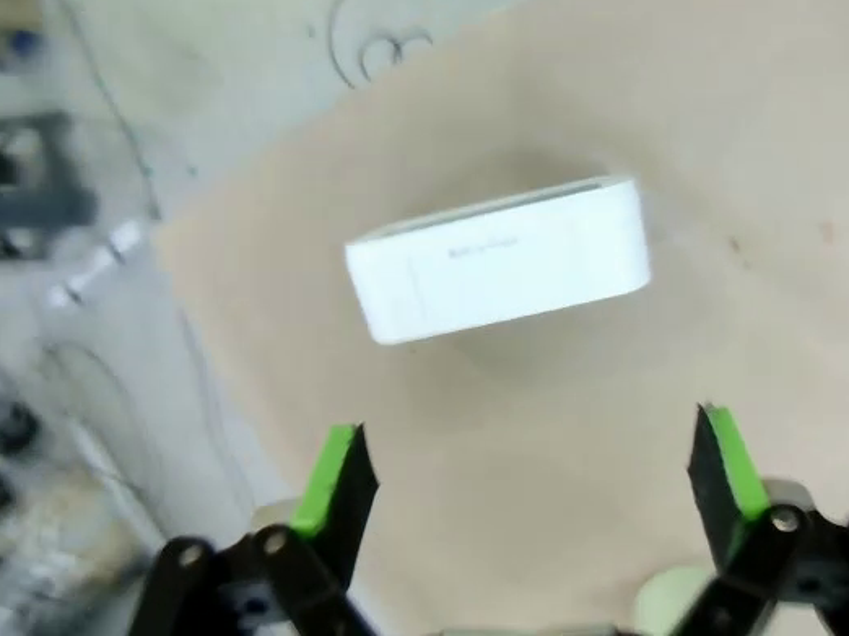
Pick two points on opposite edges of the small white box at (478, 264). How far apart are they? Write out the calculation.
Physical size ~ 13.2 cm
Endpoints: (356, 292), (642, 228)
Size in the image = sqrt((642 - 356)**2 + (292 - 228)**2) = 293 px
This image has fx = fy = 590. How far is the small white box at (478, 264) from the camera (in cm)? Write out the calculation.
Distance = focal length * physical size / size in the image = 590 * 13.2 / 293 = 26.6 cm
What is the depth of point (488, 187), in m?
0.32
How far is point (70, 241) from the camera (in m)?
1.43
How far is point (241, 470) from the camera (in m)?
1.44
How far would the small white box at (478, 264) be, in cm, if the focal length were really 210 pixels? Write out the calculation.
Distance = focal length * physical size / size in the image = 210 * 13.2 / 293 = 9.5 cm
